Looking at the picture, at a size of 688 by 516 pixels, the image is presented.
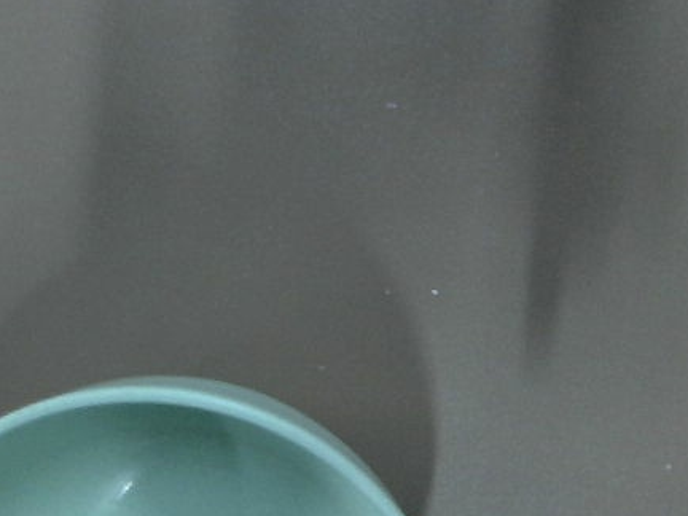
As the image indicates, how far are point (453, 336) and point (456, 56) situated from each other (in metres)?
0.08

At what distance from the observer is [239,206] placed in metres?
0.20

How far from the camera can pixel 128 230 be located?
20.1 cm

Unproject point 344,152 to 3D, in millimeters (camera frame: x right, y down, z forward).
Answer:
(0, -29, 198)

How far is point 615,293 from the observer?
0.669 ft

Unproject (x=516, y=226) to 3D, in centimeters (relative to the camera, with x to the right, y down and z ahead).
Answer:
(4.6, -0.8, 20.1)

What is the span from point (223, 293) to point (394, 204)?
2.09 inches

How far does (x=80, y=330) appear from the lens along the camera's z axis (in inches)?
8.06

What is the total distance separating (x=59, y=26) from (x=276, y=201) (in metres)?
0.07

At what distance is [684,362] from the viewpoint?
207mm

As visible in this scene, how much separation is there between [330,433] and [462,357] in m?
0.04

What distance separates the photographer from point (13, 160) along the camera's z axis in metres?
0.20

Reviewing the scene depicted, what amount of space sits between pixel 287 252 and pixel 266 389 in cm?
3.9

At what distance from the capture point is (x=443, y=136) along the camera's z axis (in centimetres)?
19.7

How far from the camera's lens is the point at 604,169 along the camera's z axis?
0.20m

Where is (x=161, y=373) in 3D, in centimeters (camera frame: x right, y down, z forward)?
(-5.1, 3.2, 20.7)

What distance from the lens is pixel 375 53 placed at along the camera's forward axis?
194mm
